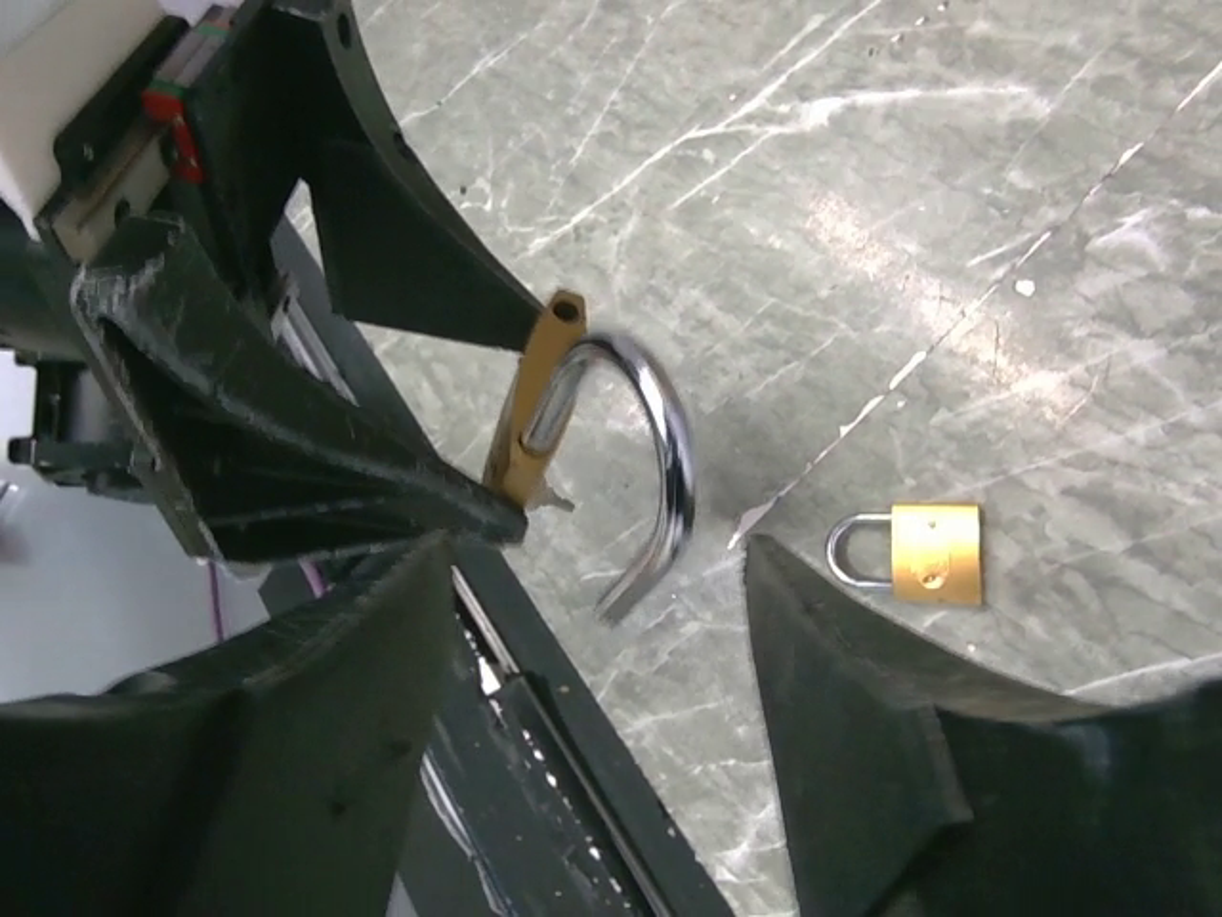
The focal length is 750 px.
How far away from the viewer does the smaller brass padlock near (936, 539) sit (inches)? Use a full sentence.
Relative to the camera, the smaller brass padlock near (936, 539) sits at a depth of 10.8 in.

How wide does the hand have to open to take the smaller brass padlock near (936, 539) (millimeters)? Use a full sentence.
In reality, the smaller brass padlock near (936, 539) is 35 mm wide.

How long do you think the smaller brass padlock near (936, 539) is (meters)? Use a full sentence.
Taking its longest dimension, the smaller brass padlock near (936, 539) measures about 0.058 m.

